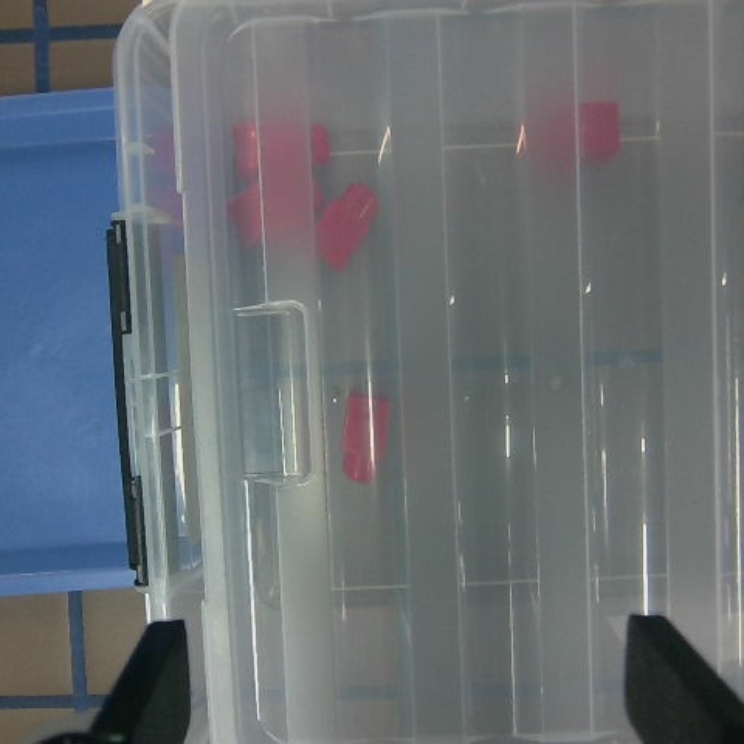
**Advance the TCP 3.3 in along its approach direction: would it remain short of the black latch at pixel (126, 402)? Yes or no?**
Yes

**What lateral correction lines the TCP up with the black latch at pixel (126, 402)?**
Left by 113 mm

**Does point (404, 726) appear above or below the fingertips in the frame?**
Below

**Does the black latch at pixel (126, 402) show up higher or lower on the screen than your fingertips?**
Higher

